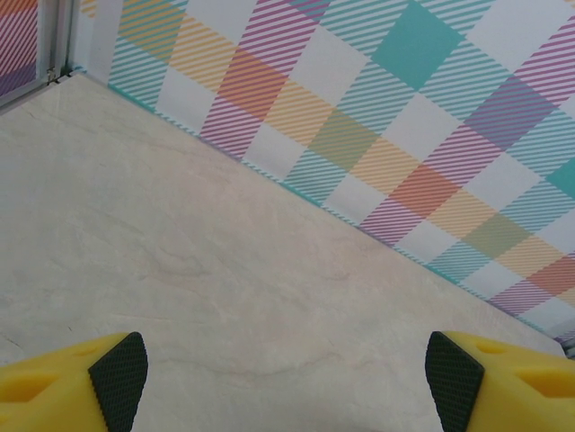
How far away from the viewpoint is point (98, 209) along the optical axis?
17.07 inches

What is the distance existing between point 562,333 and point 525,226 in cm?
36.0

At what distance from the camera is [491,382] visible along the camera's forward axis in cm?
6.6

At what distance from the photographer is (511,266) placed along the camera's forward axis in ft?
2.307

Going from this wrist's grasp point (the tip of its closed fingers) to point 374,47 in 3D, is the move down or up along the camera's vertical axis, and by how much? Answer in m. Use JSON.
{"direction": "up", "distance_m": 0.276}

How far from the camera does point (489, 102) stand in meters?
0.516

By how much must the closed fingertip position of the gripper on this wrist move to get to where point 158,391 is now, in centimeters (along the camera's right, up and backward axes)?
(-12.2, -13.4, -24.9)

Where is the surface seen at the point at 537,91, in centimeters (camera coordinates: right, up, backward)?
(36.3, 17.8, -49.5)

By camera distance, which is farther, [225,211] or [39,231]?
[225,211]

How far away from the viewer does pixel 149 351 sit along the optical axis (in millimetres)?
361

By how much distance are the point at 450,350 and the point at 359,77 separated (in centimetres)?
51.0

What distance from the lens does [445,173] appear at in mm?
600

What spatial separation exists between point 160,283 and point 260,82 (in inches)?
13.46

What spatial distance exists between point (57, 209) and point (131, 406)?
39.6 centimetres

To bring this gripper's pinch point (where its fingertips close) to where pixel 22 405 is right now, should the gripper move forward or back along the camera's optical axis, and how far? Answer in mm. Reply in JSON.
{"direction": "back", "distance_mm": 33}

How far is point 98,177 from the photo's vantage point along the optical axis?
46.2cm

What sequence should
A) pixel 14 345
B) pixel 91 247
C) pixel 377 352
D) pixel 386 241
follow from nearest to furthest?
pixel 14 345, pixel 91 247, pixel 377 352, pixel 386 241

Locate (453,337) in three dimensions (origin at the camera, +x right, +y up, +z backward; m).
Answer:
(0.040, -0.028, -0.082)

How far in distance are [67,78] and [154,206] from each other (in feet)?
0.915

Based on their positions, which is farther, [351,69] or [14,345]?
[351,69]

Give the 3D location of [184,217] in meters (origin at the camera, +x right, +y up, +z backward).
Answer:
(-0.136, 0.000, -0.492)

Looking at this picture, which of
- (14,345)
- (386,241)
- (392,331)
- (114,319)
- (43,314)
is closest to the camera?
(14,345)

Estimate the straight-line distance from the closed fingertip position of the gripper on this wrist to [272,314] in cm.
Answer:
38.0

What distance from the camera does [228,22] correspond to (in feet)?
1.668

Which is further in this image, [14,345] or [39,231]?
[39,231]

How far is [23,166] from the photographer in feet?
1.379

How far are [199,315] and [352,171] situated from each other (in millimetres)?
366
